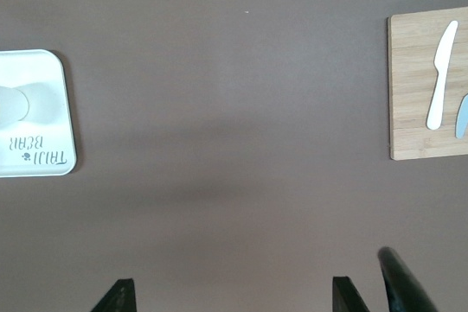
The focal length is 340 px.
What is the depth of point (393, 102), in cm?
55.8
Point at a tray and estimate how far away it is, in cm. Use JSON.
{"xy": [38, 156], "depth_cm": 60.6}
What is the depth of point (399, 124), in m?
0.56
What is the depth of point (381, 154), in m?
0.59
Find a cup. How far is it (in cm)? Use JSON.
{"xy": [3, 106], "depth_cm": 52.1}
